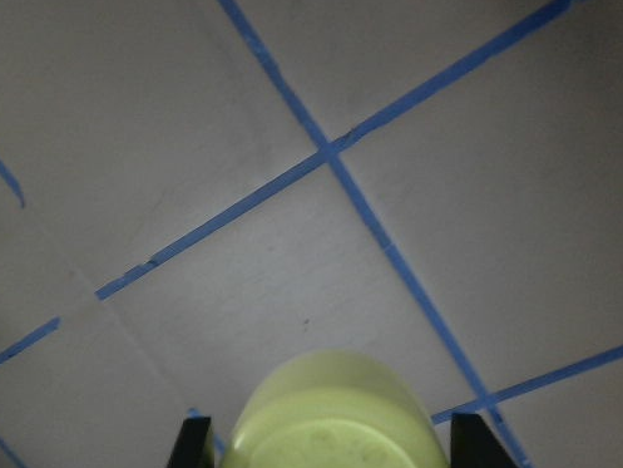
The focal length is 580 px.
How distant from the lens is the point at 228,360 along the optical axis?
1.692ft

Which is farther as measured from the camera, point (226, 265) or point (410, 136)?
point (226, 265)

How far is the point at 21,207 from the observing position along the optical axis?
49.2 centimetres

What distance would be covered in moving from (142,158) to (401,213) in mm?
205

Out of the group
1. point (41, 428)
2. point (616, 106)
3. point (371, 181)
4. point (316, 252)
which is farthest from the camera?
point (41, 428)

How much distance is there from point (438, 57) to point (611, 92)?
10.9 cm

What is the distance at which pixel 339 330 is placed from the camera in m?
0.480

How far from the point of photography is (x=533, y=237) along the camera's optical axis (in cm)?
41.7

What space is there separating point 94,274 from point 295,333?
18.5 centimetres

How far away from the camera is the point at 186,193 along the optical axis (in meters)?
0.456

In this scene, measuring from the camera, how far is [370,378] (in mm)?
147

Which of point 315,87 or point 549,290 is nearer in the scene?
point 315,87

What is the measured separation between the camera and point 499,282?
1.429 ft

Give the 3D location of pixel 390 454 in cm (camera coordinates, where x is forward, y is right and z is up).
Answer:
(12.8, 1.7, -4.8)

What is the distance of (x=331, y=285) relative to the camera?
18.28 inches

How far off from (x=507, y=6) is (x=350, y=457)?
0.319 m

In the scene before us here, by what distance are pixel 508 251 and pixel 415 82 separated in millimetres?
140

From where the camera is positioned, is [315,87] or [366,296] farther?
[366,296]

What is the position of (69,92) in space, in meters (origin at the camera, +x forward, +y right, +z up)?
(0.440, -0.187, 0.109)

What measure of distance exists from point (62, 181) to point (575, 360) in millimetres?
432

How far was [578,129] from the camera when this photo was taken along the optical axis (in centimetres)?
38.1

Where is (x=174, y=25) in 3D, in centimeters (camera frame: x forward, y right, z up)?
(40.3, -9.6, 14.6)

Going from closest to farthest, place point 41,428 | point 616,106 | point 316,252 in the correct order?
point 616,106 → point 316,252 → point 41,428
